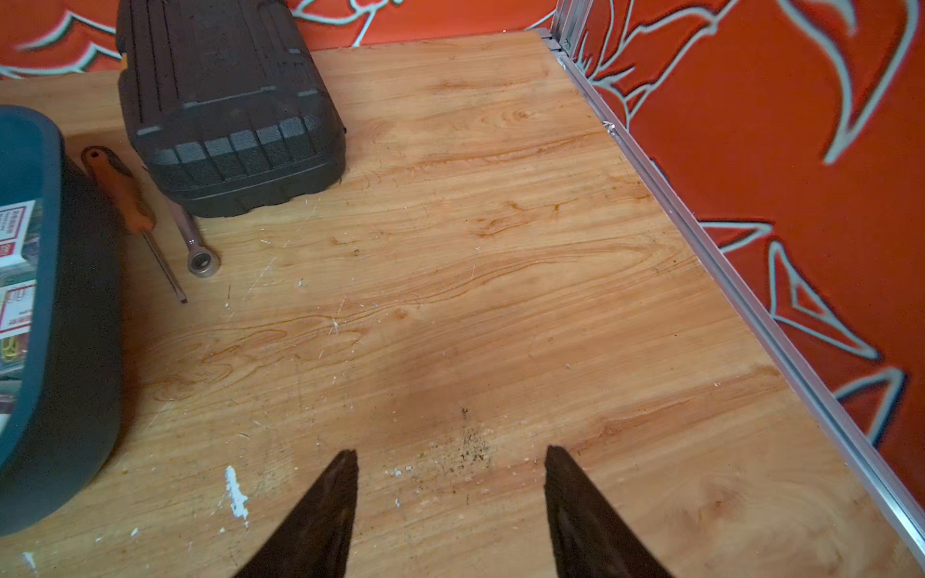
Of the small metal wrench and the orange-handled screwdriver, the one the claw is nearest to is the small metal wrench.
